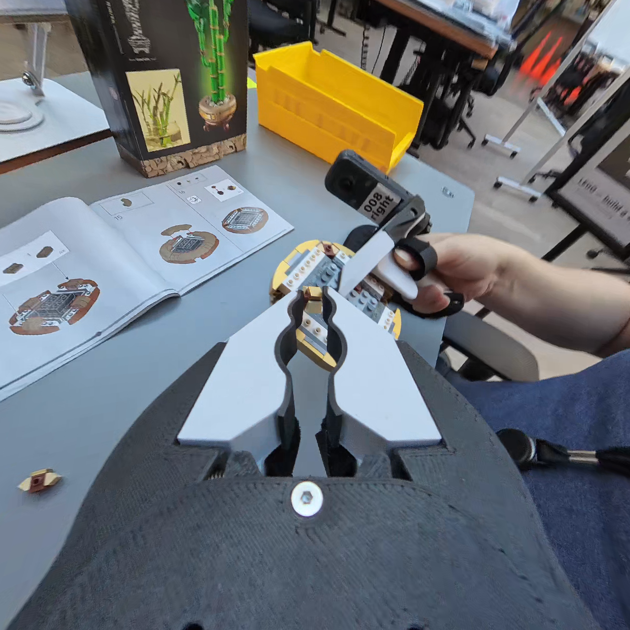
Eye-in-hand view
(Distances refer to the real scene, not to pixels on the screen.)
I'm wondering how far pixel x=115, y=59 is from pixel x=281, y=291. 330 mm
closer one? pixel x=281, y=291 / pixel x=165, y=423 Pixel x=165, y=423
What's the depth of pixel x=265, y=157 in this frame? 486 mm
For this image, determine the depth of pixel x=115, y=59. 276 mm
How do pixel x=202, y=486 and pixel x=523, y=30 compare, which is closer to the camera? Pixel x=202, y=486
